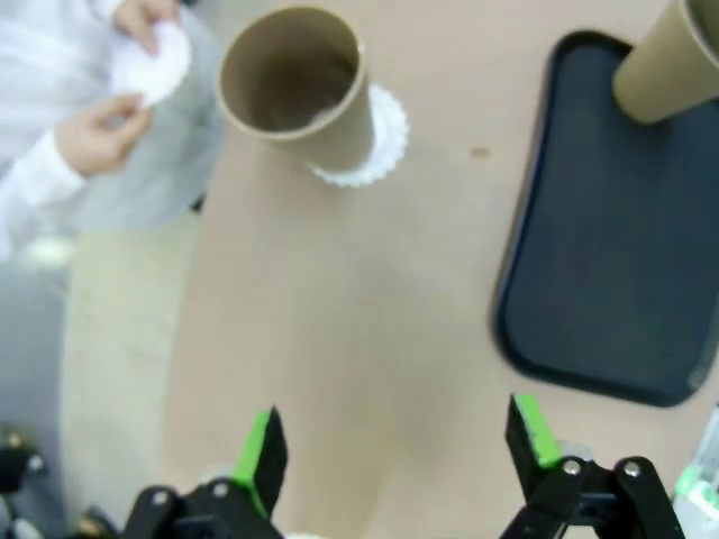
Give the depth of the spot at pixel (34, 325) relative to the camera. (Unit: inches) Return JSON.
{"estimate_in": 54.4}

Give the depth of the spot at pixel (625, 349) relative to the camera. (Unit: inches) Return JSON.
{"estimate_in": 13.0}

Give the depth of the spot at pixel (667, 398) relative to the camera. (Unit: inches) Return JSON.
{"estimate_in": 12.7}

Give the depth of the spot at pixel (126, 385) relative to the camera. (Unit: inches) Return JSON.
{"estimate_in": 52.9}

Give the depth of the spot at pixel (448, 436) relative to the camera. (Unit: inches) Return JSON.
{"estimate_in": 14.2}

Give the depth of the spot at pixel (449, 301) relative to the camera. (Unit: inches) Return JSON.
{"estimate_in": 13.9}

